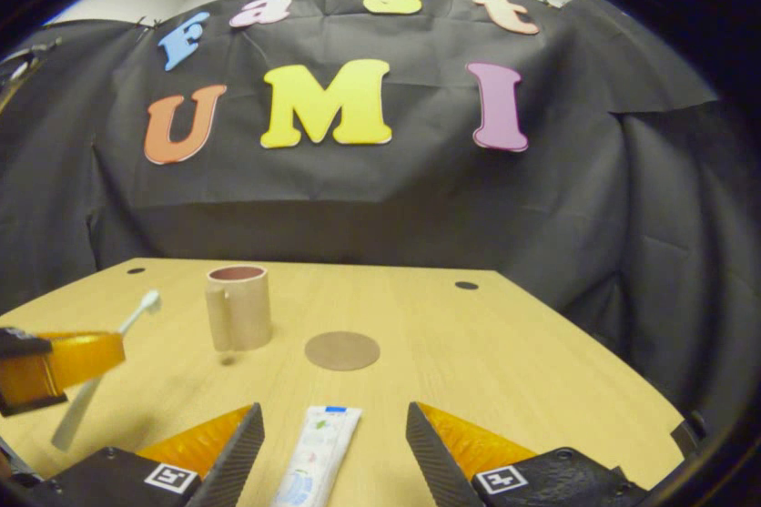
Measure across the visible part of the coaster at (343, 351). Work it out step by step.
Real size ≈ 9.4 cm
Edges: (305, 350), (380, 350)
Size in pixels = 380 − 305 = 75 px
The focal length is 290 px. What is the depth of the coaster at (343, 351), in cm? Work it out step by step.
Distance from the camera = focal length × real size / size in pixels = 290 × 9.4 / 75 = 36.3 cm
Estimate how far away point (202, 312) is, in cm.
46.8
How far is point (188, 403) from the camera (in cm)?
23.8
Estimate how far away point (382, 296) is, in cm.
55.3
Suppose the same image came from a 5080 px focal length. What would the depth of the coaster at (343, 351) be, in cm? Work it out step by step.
Distance from the camera = focal length × real size / size in pixels = 5080 × 9.4 / 75 = 636.7 cm
